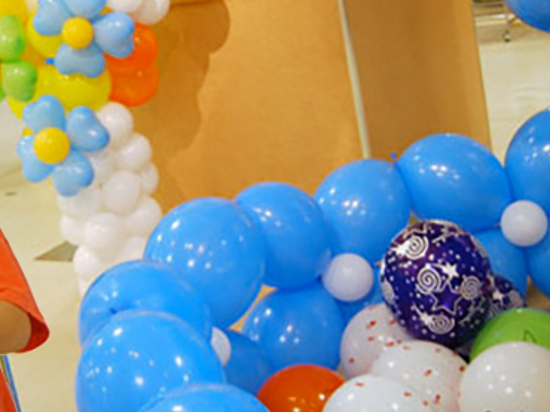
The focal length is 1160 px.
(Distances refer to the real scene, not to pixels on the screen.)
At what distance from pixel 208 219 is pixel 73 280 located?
208 centimetres

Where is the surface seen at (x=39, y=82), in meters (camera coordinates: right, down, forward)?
(-0.72, -0.38, 3.55)

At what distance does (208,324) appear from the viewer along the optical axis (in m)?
2.49

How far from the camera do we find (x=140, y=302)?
7.61 ft

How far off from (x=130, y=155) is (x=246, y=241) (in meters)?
1.05

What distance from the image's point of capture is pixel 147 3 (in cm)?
347

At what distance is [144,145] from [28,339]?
90.7 inches

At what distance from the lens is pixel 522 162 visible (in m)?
3.07

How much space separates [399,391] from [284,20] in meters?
1.66

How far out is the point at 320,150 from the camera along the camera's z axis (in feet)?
12.5

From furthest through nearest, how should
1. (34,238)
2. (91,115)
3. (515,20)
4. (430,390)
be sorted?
(515,20)
(34,238)
(91,115)
(430,390)

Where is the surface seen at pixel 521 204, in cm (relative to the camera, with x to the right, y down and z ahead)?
(66, 0, 307)

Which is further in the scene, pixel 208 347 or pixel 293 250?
pixel 293 250

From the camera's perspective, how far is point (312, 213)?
2.91m

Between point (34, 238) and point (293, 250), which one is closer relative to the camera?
point (293, 250)

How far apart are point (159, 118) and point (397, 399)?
1.89 m

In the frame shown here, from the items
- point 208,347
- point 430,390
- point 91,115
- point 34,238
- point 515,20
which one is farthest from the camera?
point 515,20

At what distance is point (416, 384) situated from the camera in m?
2.66

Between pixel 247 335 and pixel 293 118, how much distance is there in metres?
1.00

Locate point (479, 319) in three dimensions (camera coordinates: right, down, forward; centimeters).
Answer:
(50, 28, 283)

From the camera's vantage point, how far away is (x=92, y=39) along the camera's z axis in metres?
3.42

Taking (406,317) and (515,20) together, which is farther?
(515,20)

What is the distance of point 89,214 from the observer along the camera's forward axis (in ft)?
12.1
